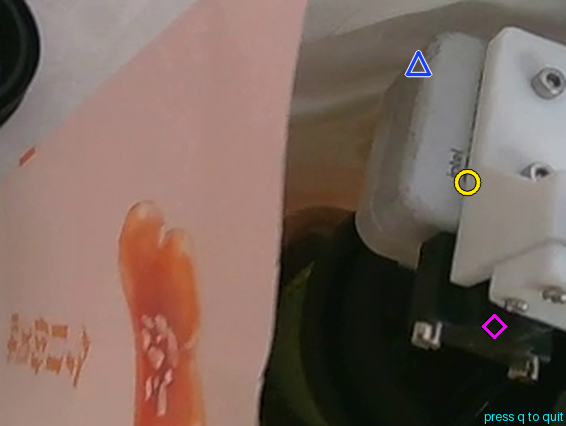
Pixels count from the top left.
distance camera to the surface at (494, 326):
127 mm.
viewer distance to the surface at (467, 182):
125 mm.
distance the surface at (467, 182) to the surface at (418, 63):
26 mm.
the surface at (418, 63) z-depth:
136 mm.
